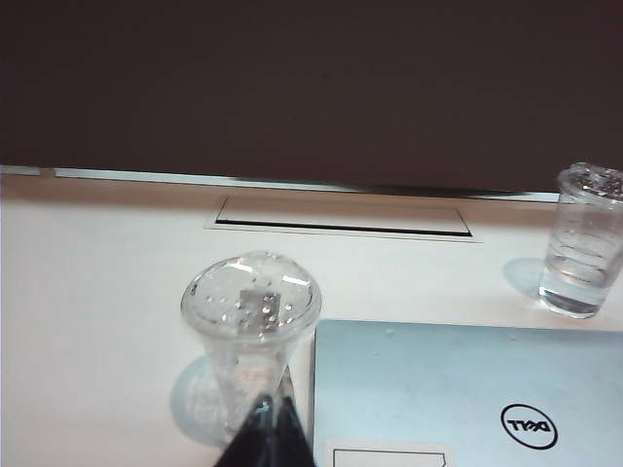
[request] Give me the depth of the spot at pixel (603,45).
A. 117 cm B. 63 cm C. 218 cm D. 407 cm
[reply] B
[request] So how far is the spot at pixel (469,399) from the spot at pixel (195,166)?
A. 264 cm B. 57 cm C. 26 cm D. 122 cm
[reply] B
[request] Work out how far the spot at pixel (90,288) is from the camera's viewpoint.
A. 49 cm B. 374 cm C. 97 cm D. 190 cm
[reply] A
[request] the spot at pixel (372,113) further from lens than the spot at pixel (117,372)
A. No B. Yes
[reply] B
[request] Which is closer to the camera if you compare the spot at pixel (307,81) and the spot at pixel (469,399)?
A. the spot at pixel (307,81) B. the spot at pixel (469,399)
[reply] B
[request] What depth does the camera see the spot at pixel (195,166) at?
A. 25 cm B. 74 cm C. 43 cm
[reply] B
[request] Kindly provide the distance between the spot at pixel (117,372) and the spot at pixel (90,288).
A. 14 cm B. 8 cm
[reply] A
